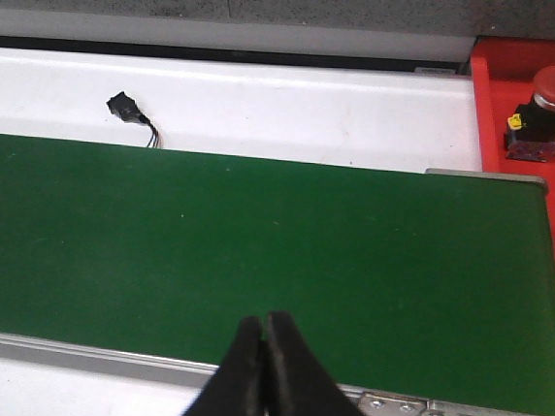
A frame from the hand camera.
Suppose the red tray located at (504, 63) gets bumped rightward in the photo. Does that move it toward the centre?
No

Would taping a card over the left half of the image leave the red tray located at (504, 63) mostly uncovered?
Yes

